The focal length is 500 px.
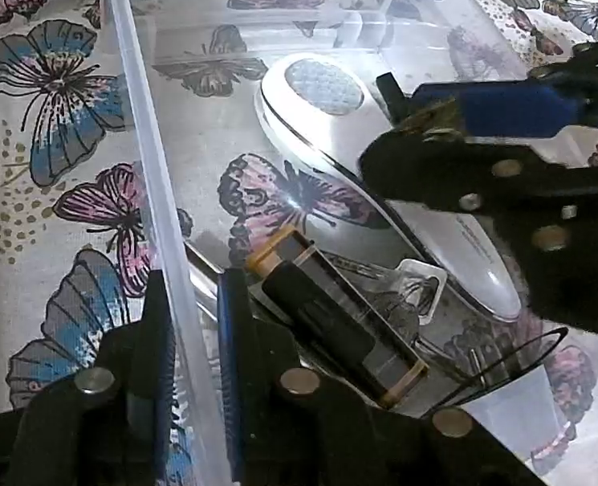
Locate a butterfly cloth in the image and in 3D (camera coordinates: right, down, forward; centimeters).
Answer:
(6, 139), at (-12.5, -4.2, 18.1)

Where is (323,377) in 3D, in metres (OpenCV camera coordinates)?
(0.005, 0.024, 0.084)

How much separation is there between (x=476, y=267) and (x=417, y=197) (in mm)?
75

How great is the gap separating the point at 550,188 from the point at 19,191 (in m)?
0.18

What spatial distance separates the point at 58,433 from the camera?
64mm

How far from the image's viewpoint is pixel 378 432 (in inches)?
3.06

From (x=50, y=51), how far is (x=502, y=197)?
208 millimetres

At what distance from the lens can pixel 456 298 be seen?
209 millimetres

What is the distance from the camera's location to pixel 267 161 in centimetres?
21.2

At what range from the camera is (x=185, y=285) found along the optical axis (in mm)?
105

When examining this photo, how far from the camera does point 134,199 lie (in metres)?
0.19

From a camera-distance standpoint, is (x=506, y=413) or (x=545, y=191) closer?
(x=545, y=191)

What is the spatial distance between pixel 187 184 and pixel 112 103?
5.4 centimetres

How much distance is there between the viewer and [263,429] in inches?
2.99

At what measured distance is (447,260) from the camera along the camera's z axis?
0.19 meters

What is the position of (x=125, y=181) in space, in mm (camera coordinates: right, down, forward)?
(-70, -24, 189)

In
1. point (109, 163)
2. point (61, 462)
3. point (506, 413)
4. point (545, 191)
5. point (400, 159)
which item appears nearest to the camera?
point (61, 462)

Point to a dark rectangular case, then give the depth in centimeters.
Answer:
[335, 324], 17.5 centimeters

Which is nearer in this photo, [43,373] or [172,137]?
[43,373]
